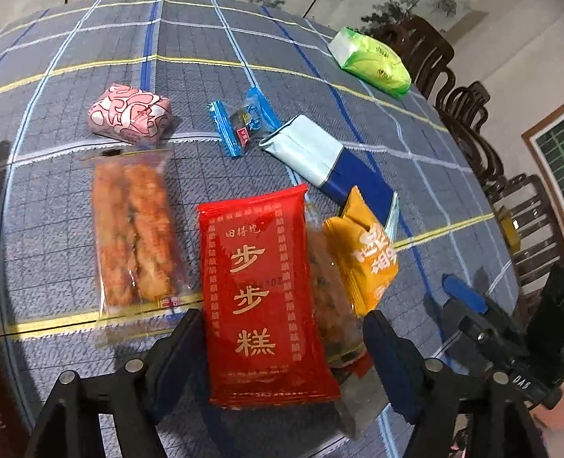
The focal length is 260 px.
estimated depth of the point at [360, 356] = 12.3 cm.
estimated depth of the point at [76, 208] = 11.0 cm.
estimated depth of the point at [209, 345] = 10.0 cm.
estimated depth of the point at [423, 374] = 6.2 cm.
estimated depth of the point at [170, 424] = 8.8 cm.
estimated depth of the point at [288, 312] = 9.9 cm.
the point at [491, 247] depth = 34.7 cm.
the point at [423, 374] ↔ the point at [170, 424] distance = 11.3 cm.
